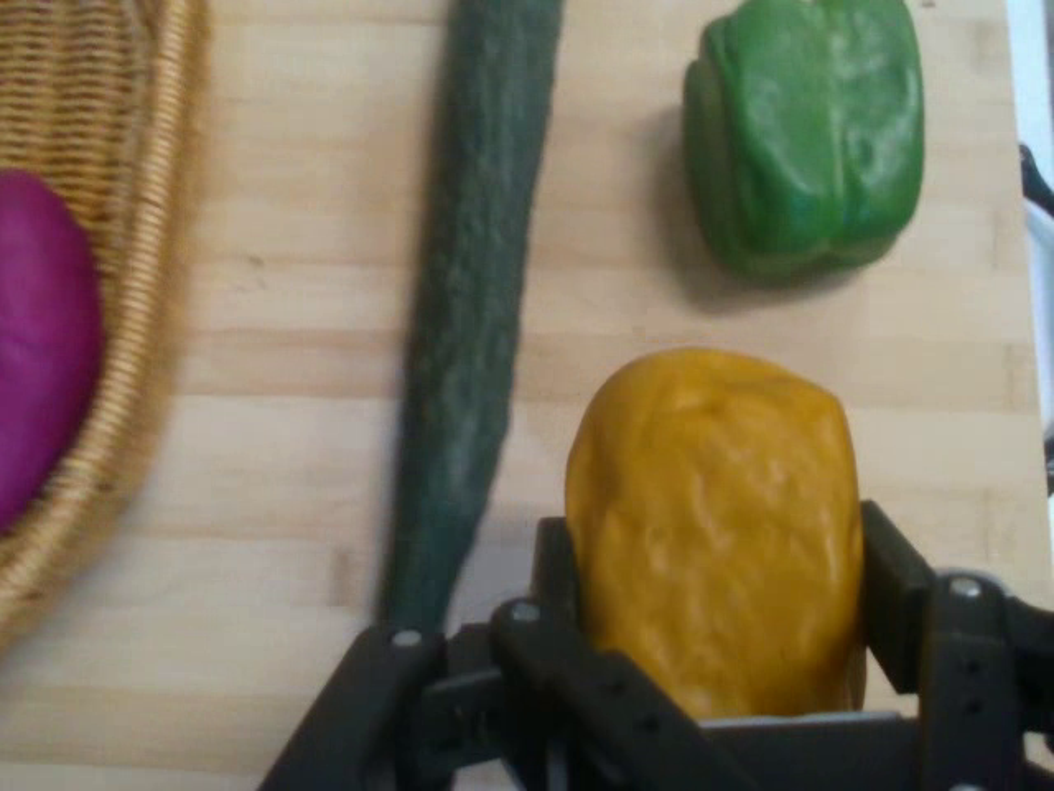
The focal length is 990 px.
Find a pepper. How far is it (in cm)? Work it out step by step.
Pixel: (807, 131)
Opposite edges: (682, 141), (923, 141)
Size in the image = 923 − 682 = 241 px
True size ≈ 7.3 cm
Distance = focal length × true size / size in the image = 990 × 7.3 / 241 = 30.0 cm
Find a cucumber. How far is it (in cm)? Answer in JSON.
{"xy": [470, 330], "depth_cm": 33.0}
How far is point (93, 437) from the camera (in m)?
0.310
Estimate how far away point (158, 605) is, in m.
0.337
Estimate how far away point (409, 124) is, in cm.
37.2
